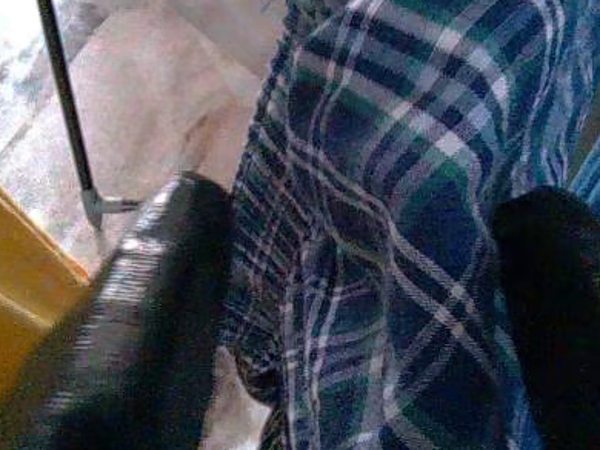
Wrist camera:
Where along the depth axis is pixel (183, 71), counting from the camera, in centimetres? Approx. 105.3 cm
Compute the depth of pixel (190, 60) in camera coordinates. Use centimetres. Approx. 106.4 cm
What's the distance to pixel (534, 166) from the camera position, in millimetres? Approx. 96 mm
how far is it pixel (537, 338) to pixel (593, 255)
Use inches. Approx. 0.6 in
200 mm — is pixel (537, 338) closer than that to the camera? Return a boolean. True
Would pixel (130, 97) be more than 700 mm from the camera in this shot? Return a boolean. True
